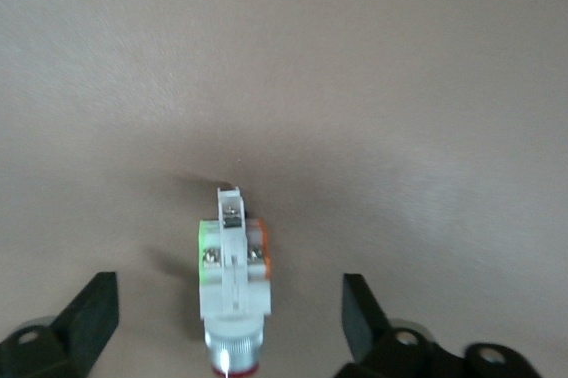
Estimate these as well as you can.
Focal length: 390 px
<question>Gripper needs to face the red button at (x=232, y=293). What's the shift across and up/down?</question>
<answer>1 mm right; 3 mm up.</answer>
